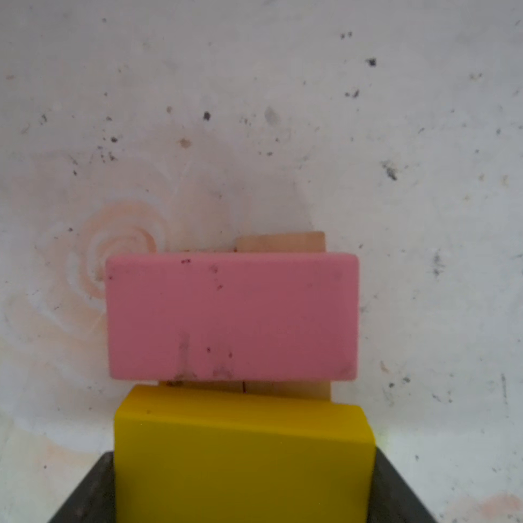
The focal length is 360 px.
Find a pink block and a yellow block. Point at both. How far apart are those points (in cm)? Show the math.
Pink block: at (211, 317), depth ≈ 8.6 cm
Yellow block: at (254, 469), depth ≈ 8.3 cm
Gap in the image plane ≈ 3.4 cm
Depth gap = 8.6 − 8.3 = 0.3 cm
Distance = √(gap in the image plane² + depth gap²) = √(3.4² + 0.3²) = 3.4 cm
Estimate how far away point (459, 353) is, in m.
0.12
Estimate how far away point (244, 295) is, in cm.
8.6
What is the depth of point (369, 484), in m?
0.08
